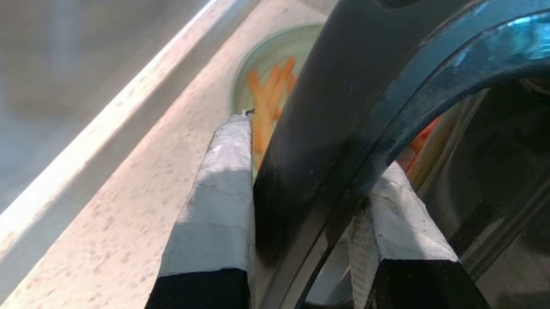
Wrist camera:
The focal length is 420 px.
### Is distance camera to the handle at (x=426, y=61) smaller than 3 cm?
Nope.

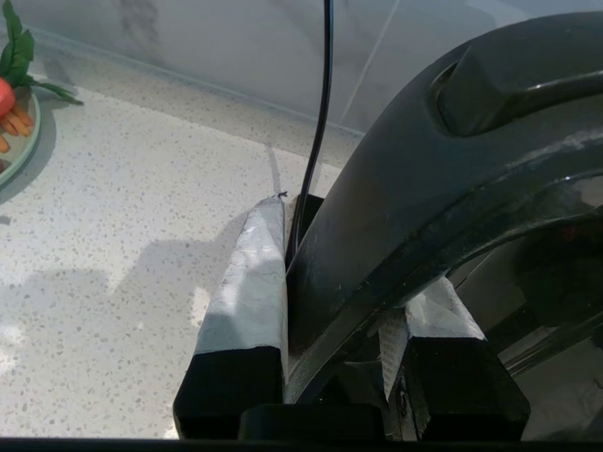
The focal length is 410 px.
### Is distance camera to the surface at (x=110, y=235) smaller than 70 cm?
Yep.

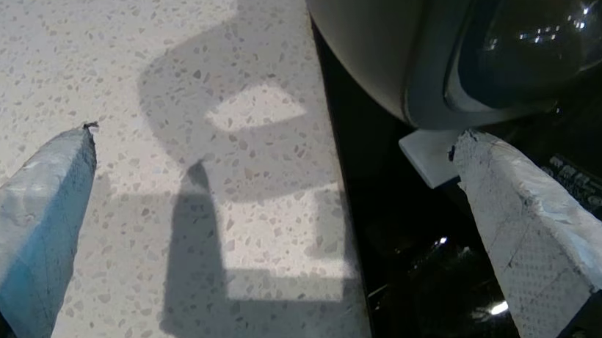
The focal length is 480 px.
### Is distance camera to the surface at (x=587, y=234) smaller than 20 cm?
Yep.

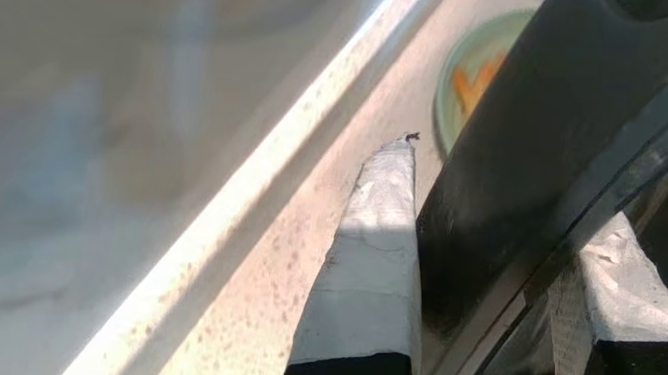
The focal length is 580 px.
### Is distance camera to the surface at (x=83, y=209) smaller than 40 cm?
Yep.

